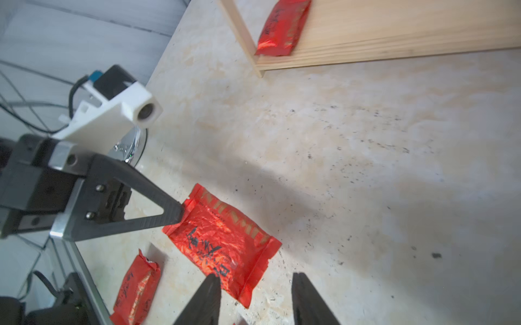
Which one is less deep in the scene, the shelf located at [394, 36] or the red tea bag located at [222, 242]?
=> the red tea bag
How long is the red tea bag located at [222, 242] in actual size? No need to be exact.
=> Roughly 8 centimetres at its longest.
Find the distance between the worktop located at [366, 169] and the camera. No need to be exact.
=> Roughly 19 centimetres from the viewpoint.
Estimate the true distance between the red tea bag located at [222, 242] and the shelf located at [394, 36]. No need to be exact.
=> Around 26 centimetres, point to point.
